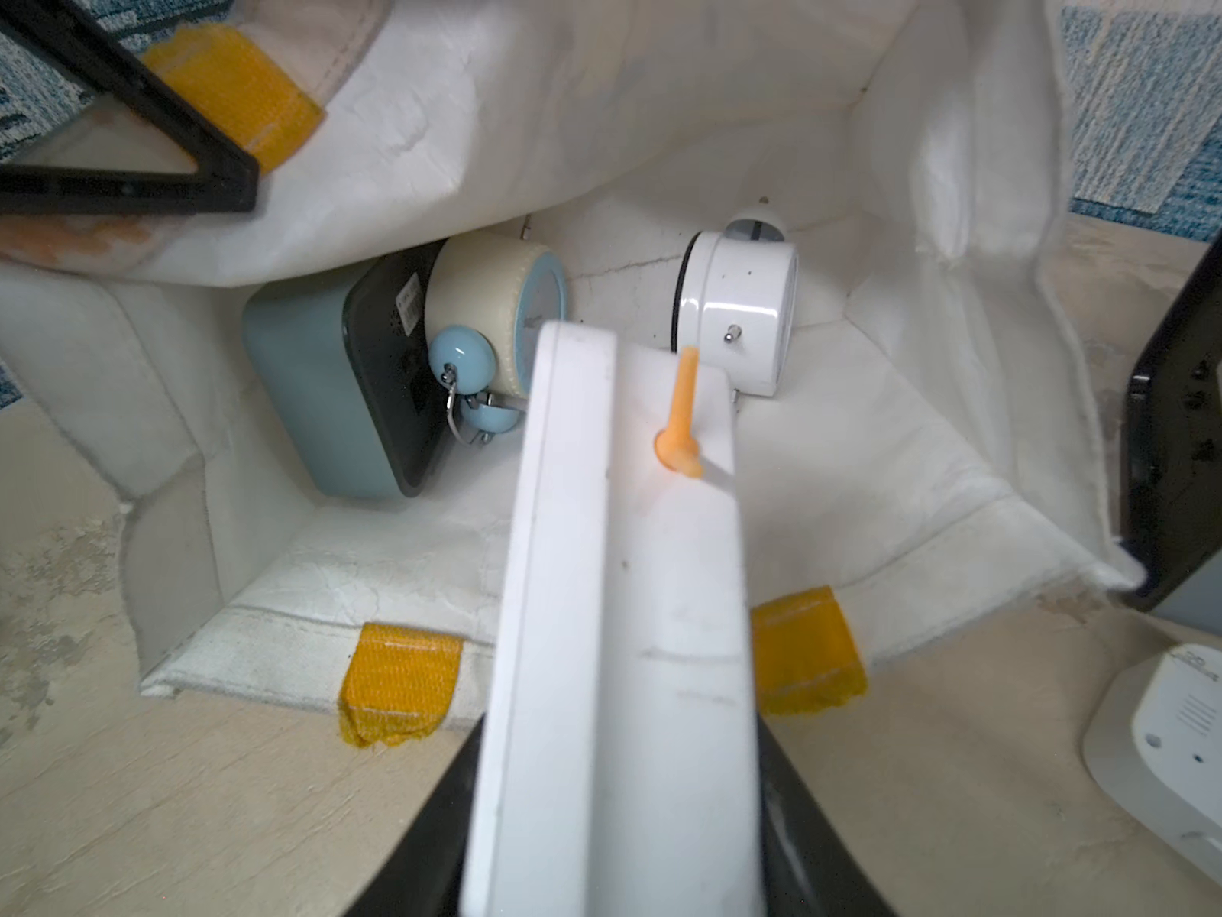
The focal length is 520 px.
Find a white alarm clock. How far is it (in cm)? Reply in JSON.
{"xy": [743, 311], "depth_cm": 24.6}
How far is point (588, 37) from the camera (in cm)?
18.8
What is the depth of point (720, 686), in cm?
7.7
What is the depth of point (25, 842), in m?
0.209
